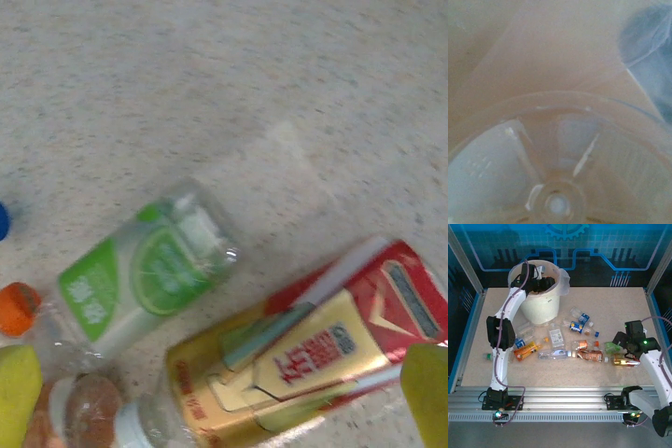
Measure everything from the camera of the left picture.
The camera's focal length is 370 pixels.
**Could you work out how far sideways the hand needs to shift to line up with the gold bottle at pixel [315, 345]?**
Right by 5 centimeters.

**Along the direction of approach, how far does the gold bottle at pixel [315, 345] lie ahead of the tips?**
6 centimeters.

